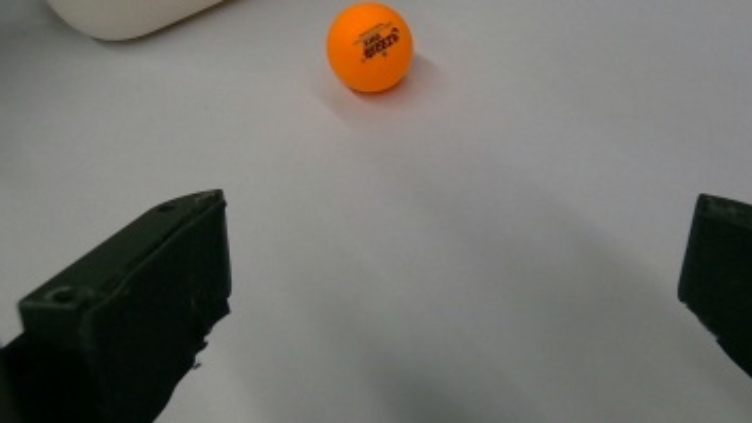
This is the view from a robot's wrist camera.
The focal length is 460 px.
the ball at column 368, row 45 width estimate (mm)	37
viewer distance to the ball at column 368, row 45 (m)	0.195
